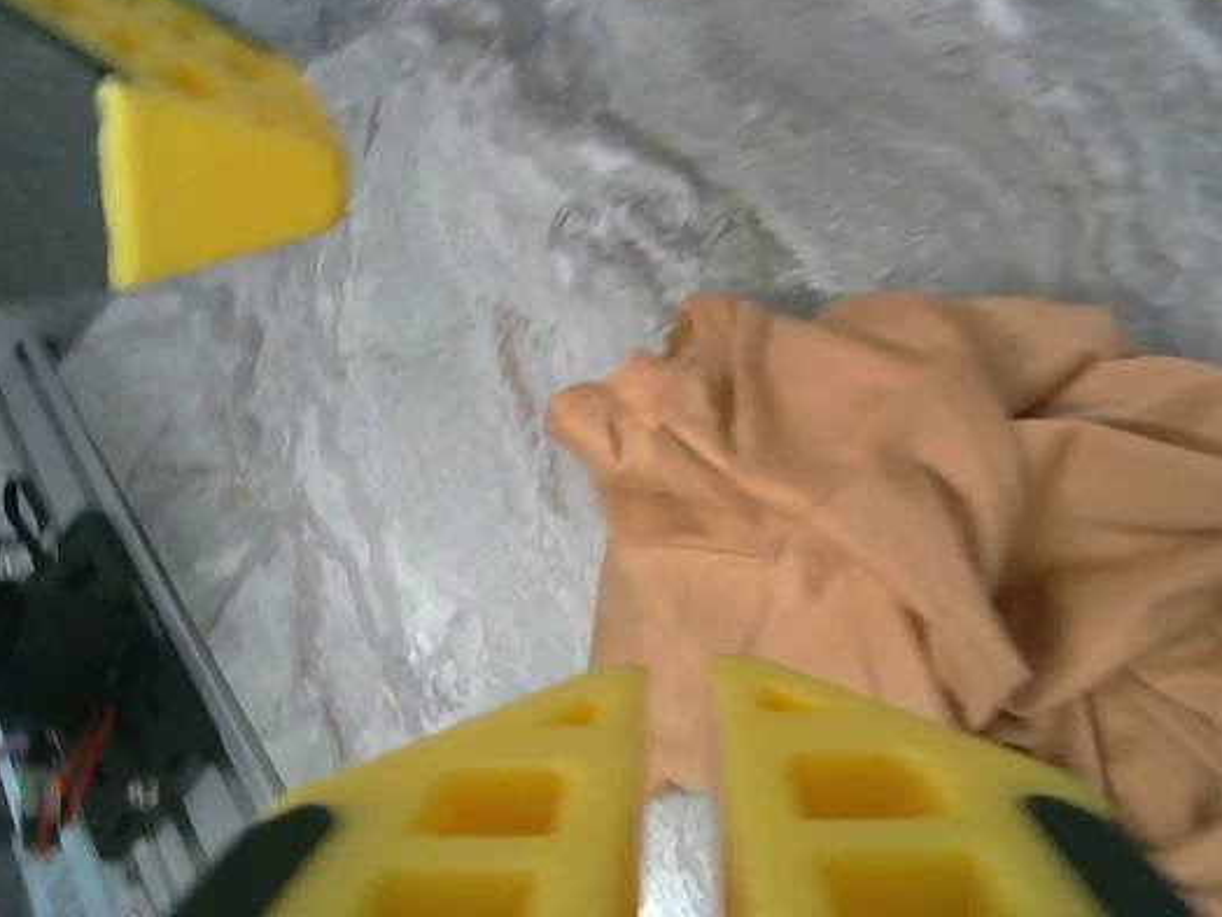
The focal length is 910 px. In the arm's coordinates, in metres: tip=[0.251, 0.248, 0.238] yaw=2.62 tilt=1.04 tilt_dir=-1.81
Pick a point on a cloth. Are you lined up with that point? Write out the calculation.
Cloth: pixel (1106, 556)
Spot straight below the gripper: (1001, 824)
Error right in the picture ≈ 0.045 m
Error up in the picture ≈ 0.060 m
Picture right, in the arm's axes = (cos(yaw), sin(yaw)) = (cos(2.62), sin(2.62)) = (-0.867, 0.498)
Picture up, in the arm's axes = (-sin(yaw), cos(yaw)) = (-0.498, -0.867)
Move = error right × picture right + error up × picture up = 0.045 × (-0.867, 0.498) + 0.060 × (-0.498, -0.867) = (-0.069, -0.030) m
Target = tip + move = (0.251, 0.248) + (-0.069, -0.030) = (0.182, 0.218) m
Distance to move = √((-0.069)² + (-0.030)²) = 0.075 m
Lined up (within 0.02 m)? 0.075 ≥ 0.02, so no
